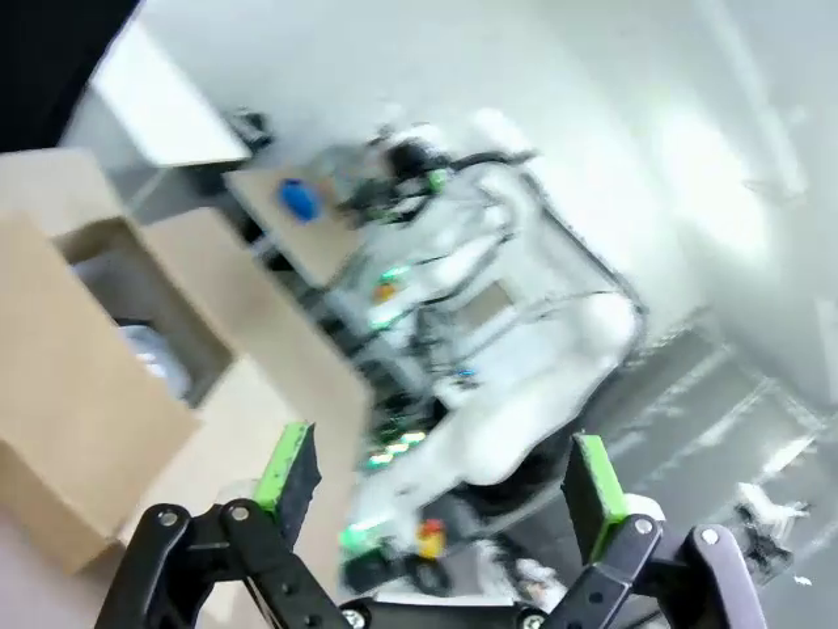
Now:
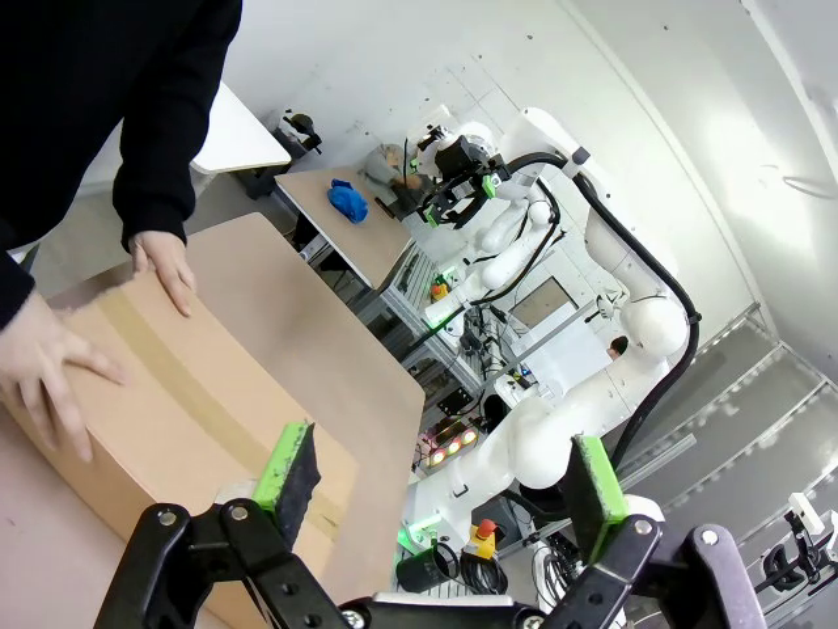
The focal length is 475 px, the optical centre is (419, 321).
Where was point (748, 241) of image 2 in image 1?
[694, 248]
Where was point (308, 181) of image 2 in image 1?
[259, 178]
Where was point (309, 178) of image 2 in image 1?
[261, 176]
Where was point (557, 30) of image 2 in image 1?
[513, 36]
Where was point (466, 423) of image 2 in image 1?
[410, 424]
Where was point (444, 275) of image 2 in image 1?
[392, 276]
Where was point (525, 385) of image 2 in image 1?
[470, 386]
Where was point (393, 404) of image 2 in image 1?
[342, 403]
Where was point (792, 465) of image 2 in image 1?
[737, 466]
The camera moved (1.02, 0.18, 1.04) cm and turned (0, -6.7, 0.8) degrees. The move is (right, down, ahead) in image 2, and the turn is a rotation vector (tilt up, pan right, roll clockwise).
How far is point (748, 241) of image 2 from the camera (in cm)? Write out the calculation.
Match in image 1: (694, 248)
Lens distortion: too large to triangulate
Depth by eye: about 282.1 cm
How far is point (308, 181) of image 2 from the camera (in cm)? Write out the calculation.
Match in image 1: (259, 178)
Lens distortion: too large to triangulate
Depth by eye: about 184.8 cm
